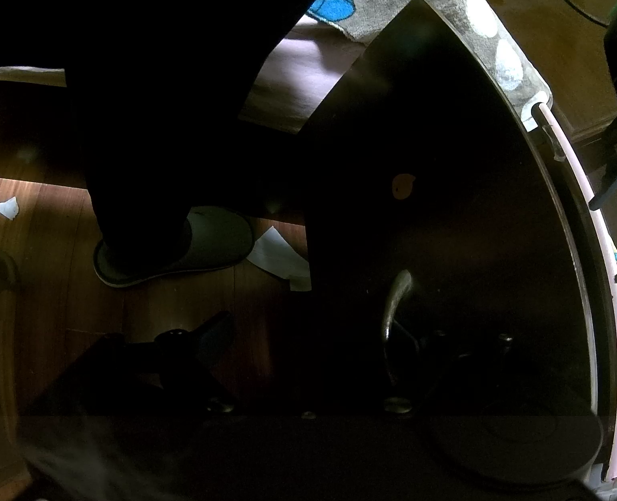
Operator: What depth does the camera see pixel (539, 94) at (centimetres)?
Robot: About 30.5 centimetres
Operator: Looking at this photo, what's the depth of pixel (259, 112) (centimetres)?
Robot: About 28.3 centimetres
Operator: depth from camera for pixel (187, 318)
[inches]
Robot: About 15.2 inches
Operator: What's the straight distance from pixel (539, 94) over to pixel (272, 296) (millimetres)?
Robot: About 547 millimetres
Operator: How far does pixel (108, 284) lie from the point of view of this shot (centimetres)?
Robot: About 32.2 centimetres
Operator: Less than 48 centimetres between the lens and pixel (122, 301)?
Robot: Yes
